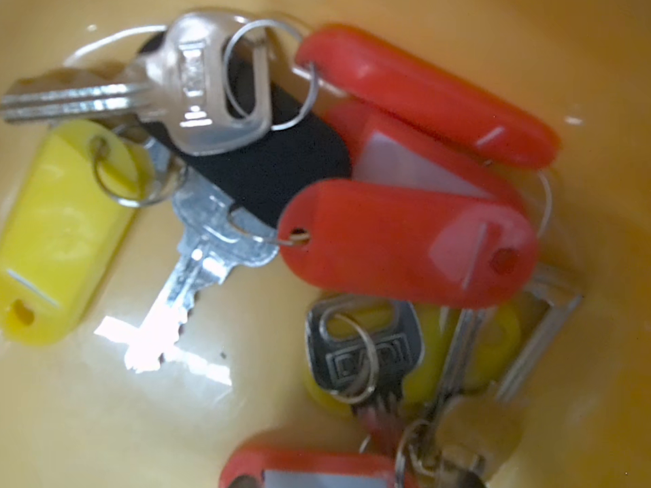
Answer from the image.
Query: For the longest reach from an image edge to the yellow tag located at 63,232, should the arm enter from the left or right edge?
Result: right
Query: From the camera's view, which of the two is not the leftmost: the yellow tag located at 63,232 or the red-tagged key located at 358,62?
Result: the red-tagged key
